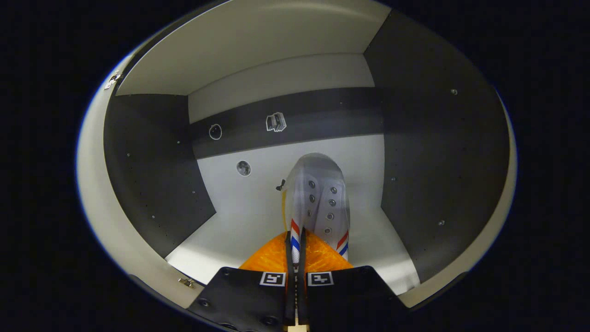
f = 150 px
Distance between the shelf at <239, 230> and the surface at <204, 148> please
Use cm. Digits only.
26.0
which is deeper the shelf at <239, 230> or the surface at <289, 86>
shelf at <239, 230>
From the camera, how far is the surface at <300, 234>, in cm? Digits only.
12.4
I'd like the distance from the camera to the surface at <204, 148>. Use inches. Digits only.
13.3
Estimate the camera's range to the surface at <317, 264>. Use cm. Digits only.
8.2
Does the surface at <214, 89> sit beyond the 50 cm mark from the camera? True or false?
false
